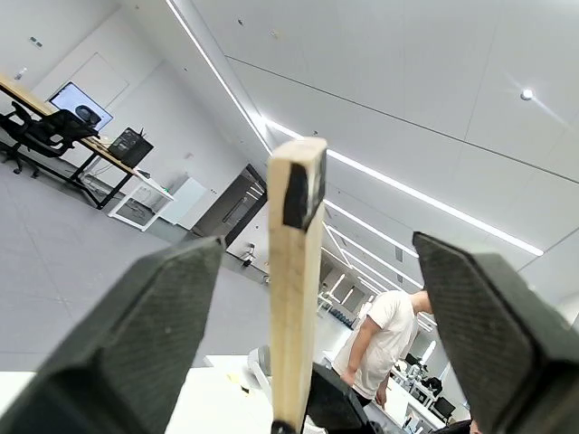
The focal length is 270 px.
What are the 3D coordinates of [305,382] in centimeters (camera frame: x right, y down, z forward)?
(0.3, 7.6, 13.9)

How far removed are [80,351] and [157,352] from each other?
0.02 m

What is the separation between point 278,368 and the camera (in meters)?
0.12

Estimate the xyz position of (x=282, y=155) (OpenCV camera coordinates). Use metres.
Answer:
(-0.005, -0.022, 0.081)

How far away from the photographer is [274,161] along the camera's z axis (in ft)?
0.27

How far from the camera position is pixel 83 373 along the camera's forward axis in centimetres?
4.1

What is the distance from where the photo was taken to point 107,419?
0.152 feet

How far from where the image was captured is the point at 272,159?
0.08m

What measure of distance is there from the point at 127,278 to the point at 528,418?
0.09 metres

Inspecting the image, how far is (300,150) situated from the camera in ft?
0.28

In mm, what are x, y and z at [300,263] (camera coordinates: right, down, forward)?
(1, 11, 91)

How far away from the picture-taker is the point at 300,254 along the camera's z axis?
9.0 cm

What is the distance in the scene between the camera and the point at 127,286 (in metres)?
0.06

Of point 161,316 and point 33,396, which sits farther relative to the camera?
point 161,316

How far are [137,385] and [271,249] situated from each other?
52mm

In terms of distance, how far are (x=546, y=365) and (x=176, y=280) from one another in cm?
7.5

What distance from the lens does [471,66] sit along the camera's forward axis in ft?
5.70

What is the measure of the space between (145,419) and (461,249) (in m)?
0.08

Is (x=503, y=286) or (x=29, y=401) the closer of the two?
(x=29, y=401)

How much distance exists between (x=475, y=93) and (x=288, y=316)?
2.32m
